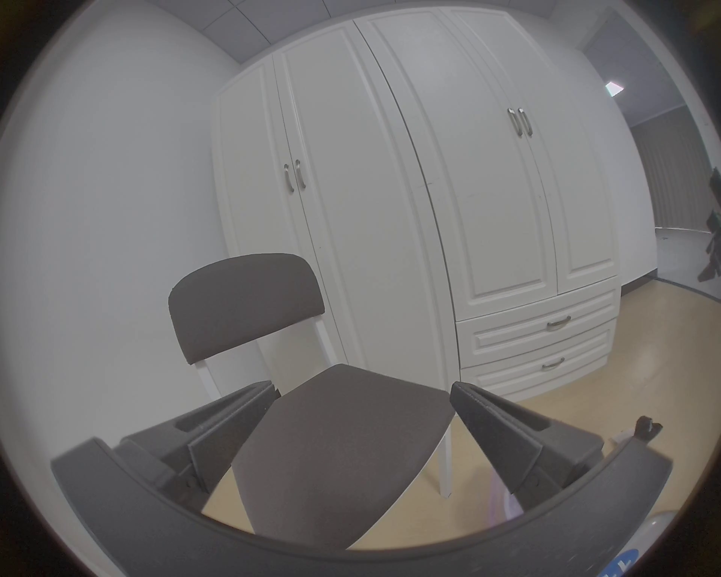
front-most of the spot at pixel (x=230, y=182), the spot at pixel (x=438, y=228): spot at pixel (x=438, y=228)
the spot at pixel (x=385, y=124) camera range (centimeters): 50
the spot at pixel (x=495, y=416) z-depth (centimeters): 5
